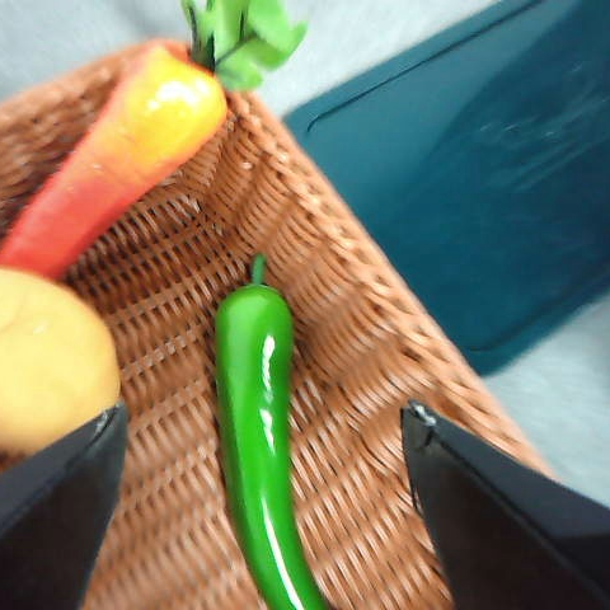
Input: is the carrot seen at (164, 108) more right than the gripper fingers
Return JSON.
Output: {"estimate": false}
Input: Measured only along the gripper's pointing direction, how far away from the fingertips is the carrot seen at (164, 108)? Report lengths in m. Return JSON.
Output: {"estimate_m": 0.121}
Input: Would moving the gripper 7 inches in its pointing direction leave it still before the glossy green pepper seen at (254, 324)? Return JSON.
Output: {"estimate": false}
